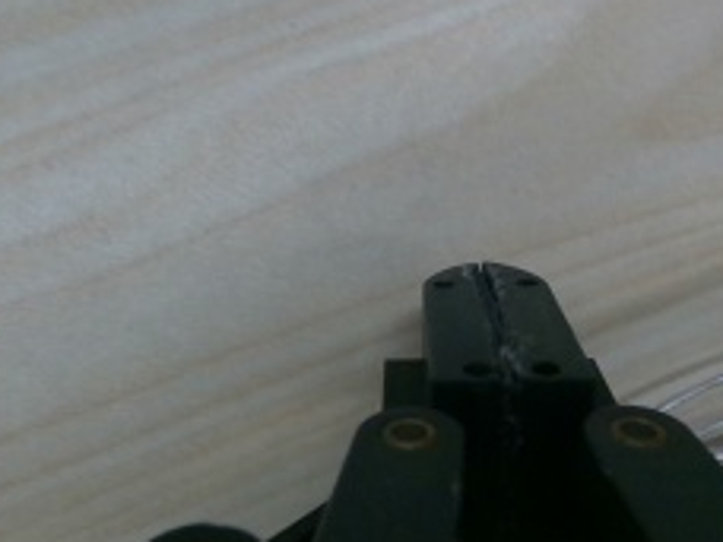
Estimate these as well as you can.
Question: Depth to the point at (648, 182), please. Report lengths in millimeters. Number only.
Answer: 134

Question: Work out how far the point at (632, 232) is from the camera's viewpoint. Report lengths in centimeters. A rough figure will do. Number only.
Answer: 13

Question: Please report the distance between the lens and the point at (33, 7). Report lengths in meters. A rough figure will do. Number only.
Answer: 0.12

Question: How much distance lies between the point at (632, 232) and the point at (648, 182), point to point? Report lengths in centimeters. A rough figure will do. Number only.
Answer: 1

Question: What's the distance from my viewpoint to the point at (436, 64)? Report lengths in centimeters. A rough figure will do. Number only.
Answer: 13

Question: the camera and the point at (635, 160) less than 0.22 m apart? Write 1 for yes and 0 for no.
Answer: 1

